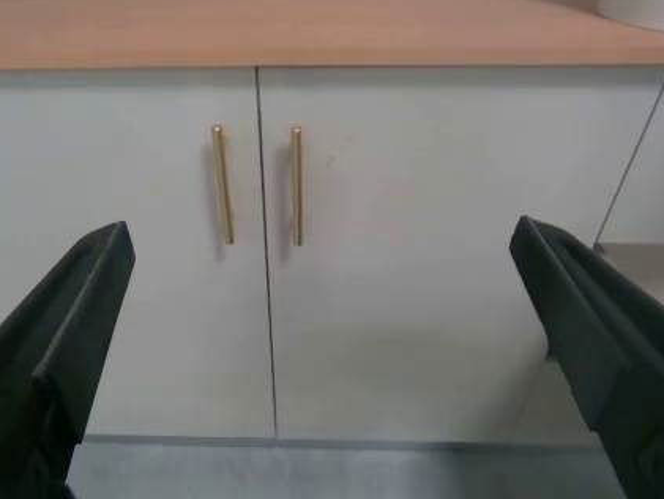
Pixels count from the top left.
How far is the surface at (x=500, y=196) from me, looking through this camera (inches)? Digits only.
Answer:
21.5
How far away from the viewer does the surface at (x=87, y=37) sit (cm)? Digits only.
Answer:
45.6
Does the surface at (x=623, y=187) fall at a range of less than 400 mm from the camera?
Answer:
No
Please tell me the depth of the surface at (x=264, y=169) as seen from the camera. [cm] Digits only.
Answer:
51.1
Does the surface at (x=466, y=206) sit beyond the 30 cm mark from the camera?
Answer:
Yes
